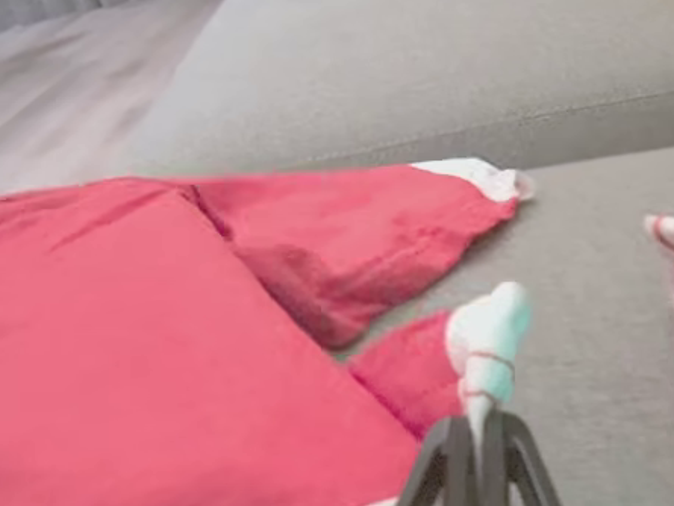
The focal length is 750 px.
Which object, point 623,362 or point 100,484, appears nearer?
point 100,484

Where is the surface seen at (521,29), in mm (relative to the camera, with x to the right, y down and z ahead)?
(153, -182, 633)

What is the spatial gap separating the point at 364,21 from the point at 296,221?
46.4 cm

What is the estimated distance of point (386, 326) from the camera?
10.32 inches

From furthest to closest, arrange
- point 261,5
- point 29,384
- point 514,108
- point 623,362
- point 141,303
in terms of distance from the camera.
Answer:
point 261,5 > point 514,108 > point 623,362 > point 141,303 > point 29,384

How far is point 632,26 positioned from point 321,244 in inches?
17.36

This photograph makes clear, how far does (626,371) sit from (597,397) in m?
0.014

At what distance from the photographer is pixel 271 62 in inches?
27.79

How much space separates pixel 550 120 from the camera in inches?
21.70

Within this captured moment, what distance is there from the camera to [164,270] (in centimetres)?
19.8

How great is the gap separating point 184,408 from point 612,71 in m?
0.508

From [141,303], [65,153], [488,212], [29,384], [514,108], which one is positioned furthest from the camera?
[65,153]

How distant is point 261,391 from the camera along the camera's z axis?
0.466 feet

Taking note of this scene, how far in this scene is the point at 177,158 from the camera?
2.017 feet

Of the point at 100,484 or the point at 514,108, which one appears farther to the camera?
the point at 514,108

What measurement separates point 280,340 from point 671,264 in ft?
0.472

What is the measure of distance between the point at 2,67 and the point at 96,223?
309.7 centimetres

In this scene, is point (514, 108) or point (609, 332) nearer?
point (609, 332)

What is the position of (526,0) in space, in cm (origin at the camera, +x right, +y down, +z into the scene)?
(17.2, -22.6, 69.9)

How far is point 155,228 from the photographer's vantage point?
223 millimetres

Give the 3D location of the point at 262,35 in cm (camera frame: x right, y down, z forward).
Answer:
(-6.8, -20.9, 80.0)

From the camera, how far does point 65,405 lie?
15.4cm

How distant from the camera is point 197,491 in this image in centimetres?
11.8
